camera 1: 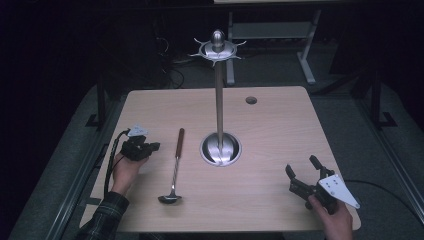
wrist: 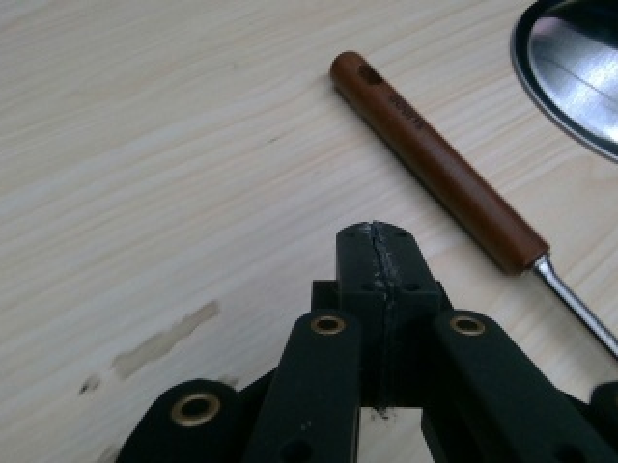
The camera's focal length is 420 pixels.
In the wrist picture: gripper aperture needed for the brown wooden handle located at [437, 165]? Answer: 1.9 cm
